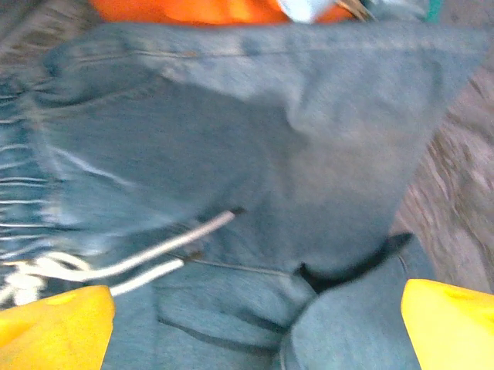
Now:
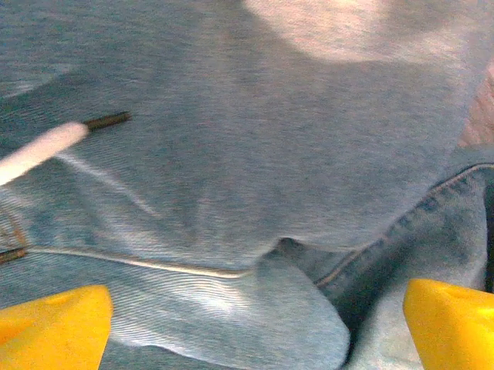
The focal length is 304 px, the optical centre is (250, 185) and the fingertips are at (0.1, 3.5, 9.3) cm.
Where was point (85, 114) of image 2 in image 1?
[229, 207]
